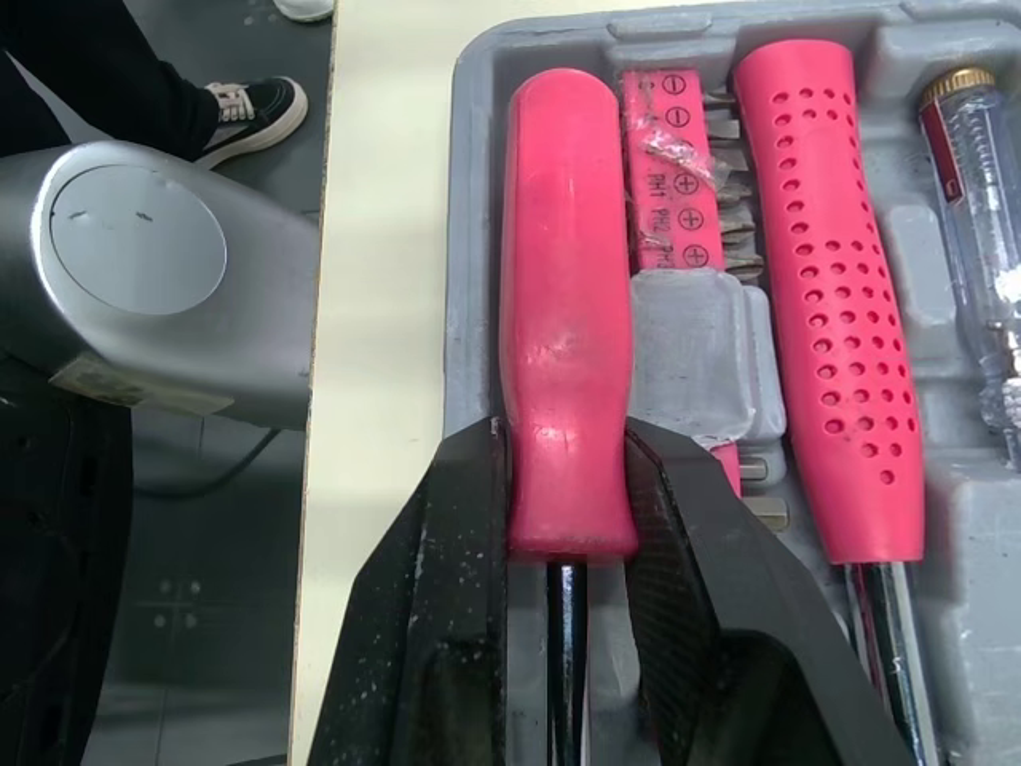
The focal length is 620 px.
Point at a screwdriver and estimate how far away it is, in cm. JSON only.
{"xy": [565, 299], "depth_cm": 9.3}
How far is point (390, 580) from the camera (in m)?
0.06
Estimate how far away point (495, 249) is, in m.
0.12
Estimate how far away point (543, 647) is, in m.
0.10
